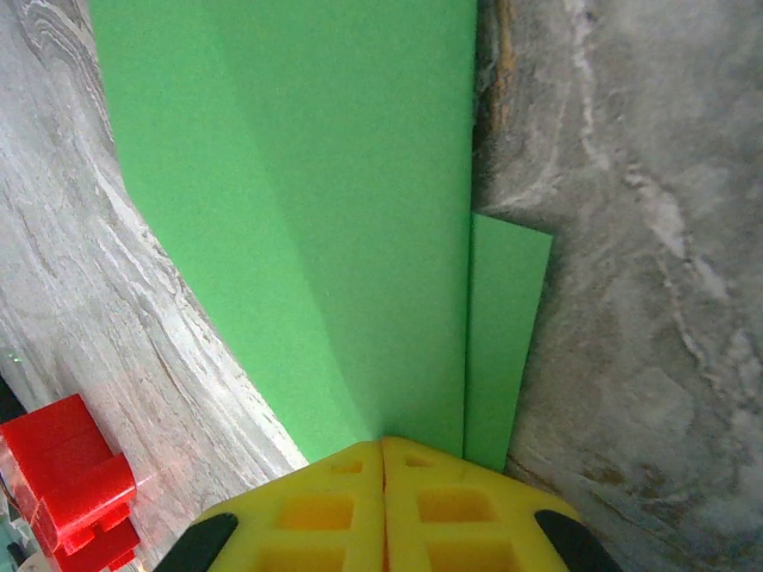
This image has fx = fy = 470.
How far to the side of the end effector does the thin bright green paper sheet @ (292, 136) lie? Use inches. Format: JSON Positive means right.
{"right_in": -0.7}

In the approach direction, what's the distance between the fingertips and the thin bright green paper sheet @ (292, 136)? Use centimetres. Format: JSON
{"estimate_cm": 1.4}

